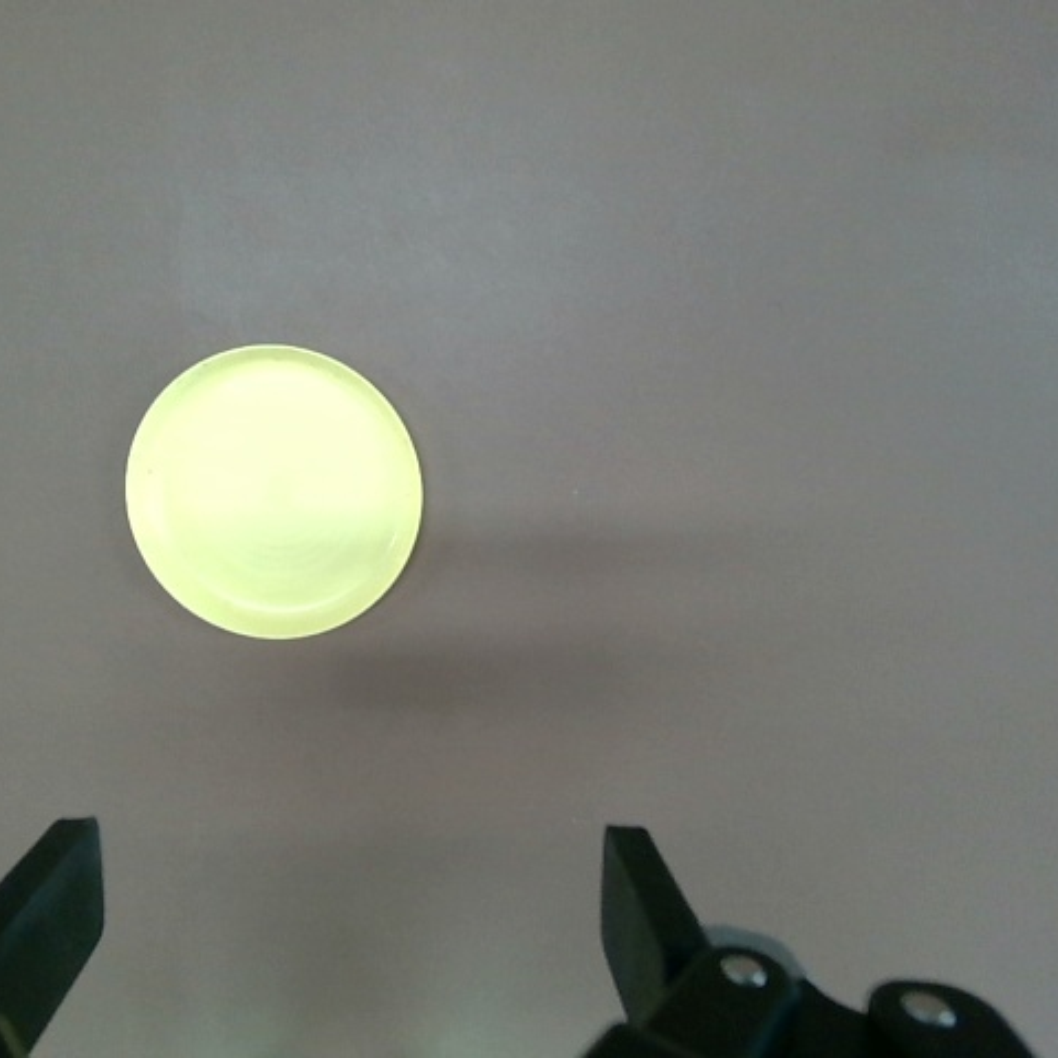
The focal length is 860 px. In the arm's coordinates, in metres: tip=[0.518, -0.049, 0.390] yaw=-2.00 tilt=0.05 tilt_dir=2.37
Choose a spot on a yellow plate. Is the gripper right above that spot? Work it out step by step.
Yellow plate: at (274, 497)
Where the gripper would land: (401, 529)
Offset right in the picture ≈ -0.082 m
Offset up in the picture ≈ 0.022 m
Picture right, in the arm's axes = (cos(yaw), sin(yaw)) = (cos(-2.00), sin(-2.00)) = (-0.416, -0.909)
Picture up, in the arm's axes = (-sin(yaw), cos(yaw)) = (0.909, -0.416)
Move = offset right × picture right + offset up × picture up = -0.082 × (-0.416, -0.909) + 0.022 × (0.909, -0.416) = (0.054, 0.065) m
Target = tip + move = (0.518, -0.049) + (0.054, 0.065) = (0.572, 0.016) m
Length of the move = √(0.054² + 0.065²) = 0.085 m
Lined up (within 0.02 m)? 0.085 ≥ 0.02, so no
